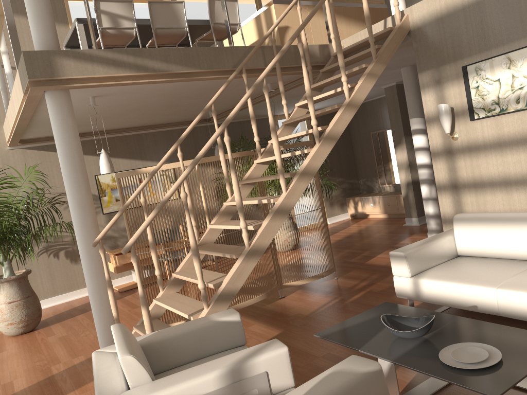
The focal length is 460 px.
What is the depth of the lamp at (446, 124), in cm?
421.5
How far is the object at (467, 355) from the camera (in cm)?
231.6
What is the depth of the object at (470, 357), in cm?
231.6
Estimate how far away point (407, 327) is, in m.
2.639
